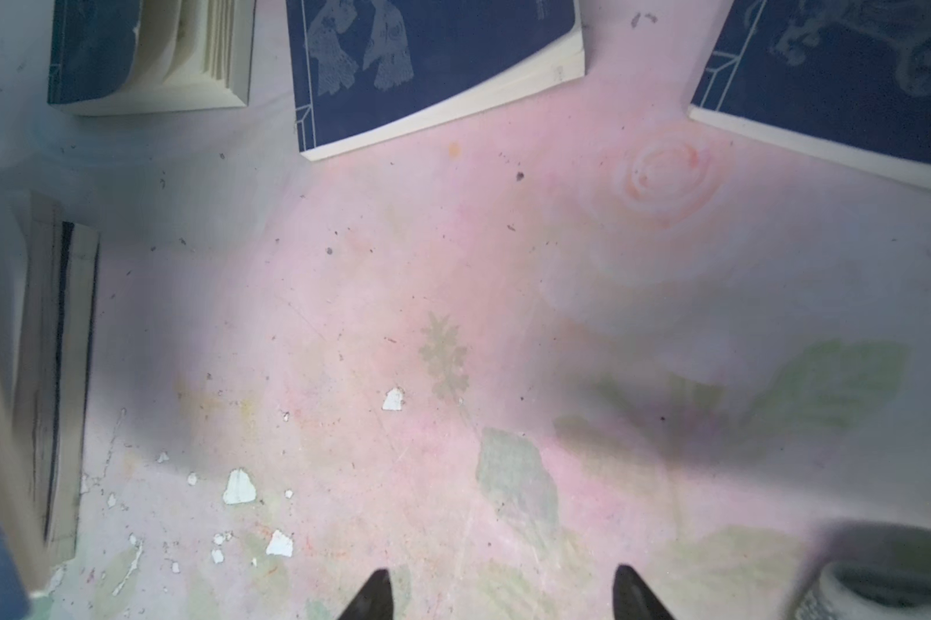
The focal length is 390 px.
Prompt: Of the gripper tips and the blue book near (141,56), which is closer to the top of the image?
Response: the blue book near (141,56)

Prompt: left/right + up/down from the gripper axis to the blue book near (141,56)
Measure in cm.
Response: 17.8 left / 12.5 up

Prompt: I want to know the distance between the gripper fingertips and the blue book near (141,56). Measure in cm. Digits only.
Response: 27.8

